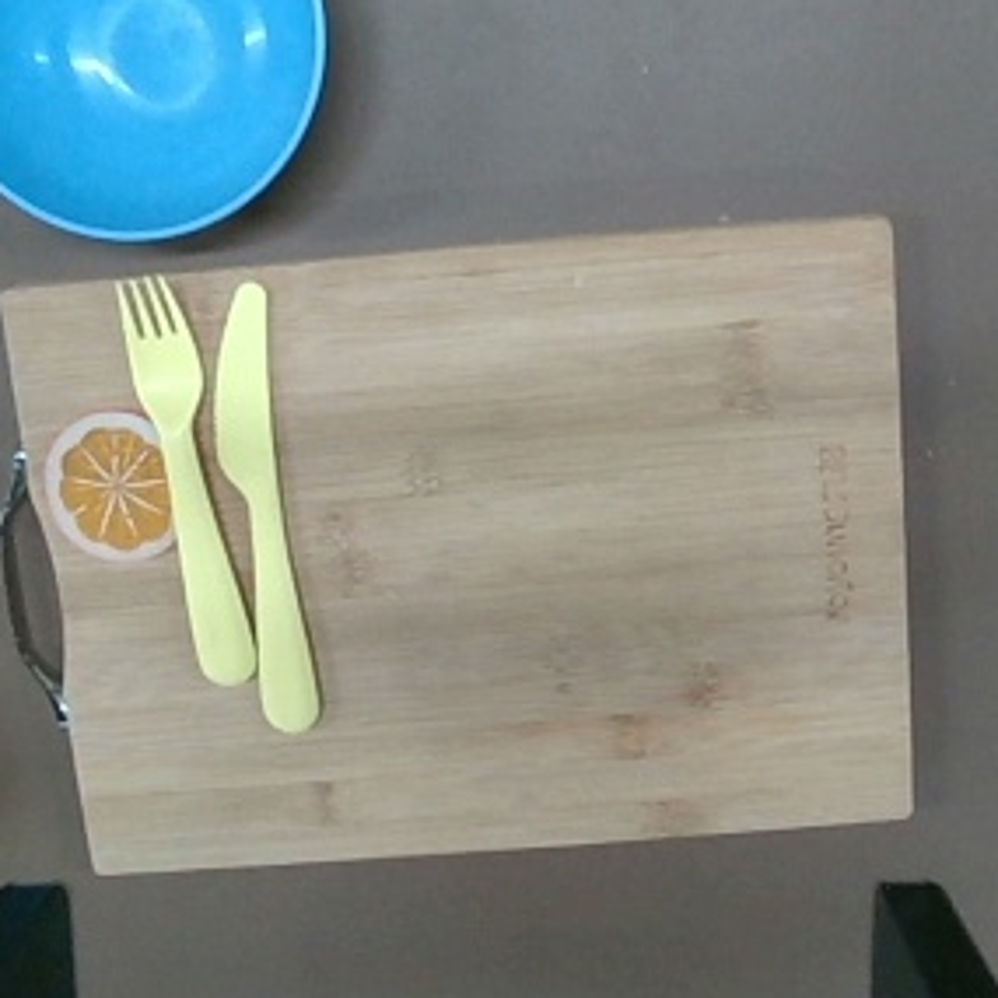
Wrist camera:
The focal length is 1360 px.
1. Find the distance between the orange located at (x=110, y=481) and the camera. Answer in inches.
Roughly 20.0 in.
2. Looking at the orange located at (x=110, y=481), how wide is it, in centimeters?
4.9 cm wide.
